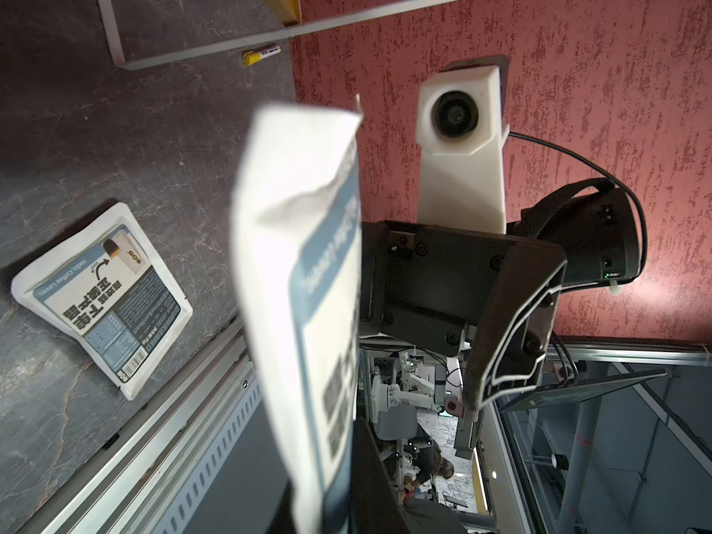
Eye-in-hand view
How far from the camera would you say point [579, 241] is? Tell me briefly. Estimated at 20.8 centimetres.
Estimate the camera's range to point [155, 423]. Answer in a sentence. It's roughly 27.2 centimetres from the lens.
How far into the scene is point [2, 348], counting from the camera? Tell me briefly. Close to 16.6 centimetres.
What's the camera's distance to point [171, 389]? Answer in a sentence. That's 28.9 centimetres.
